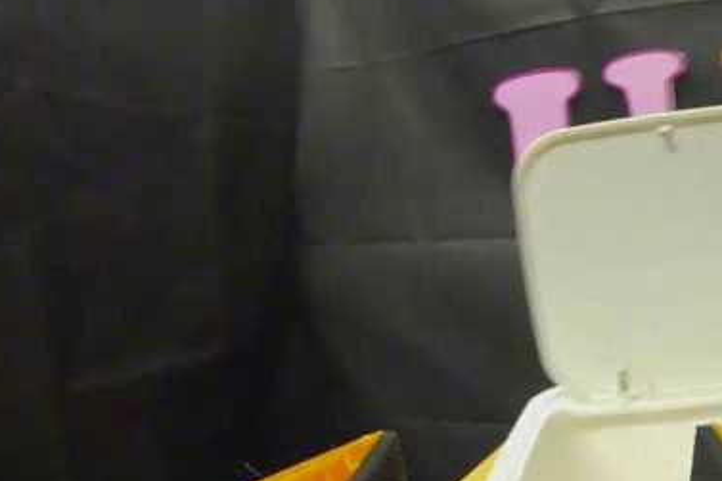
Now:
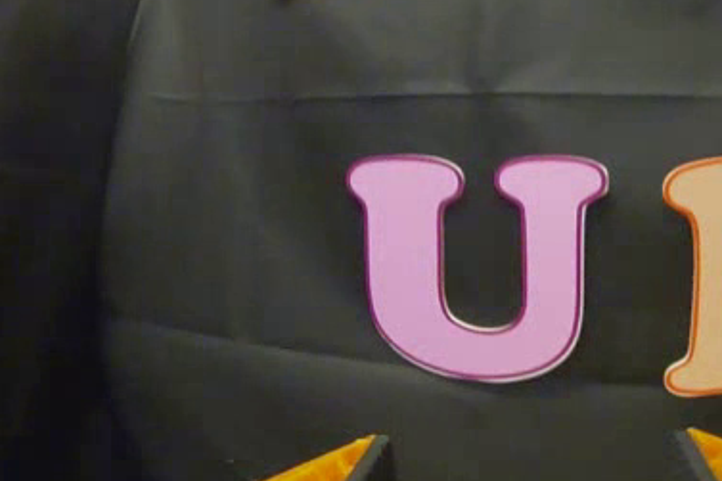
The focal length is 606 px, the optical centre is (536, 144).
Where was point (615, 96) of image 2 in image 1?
[681, 4]
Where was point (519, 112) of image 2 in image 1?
[614, 25]
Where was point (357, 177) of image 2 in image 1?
[500, 93]
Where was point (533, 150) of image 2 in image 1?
[627, 49]
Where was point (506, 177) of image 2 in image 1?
[611, 71]
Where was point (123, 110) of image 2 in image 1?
[304, 76]
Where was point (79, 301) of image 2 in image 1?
[283, 226]
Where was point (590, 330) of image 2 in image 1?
hidden
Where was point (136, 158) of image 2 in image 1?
[322, 108]
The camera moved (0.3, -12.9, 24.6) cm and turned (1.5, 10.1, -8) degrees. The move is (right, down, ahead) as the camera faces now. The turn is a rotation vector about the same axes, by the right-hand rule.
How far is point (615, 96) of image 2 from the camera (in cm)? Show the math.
Match in image 1: (681, 4)
Lens distortion: too large to triangulate
Depth: about 65.3 cm
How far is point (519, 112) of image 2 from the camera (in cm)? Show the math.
Match in image 1: (614, 25)
Lens distortion: too large to triangulate
Depth: about 65.9 cm
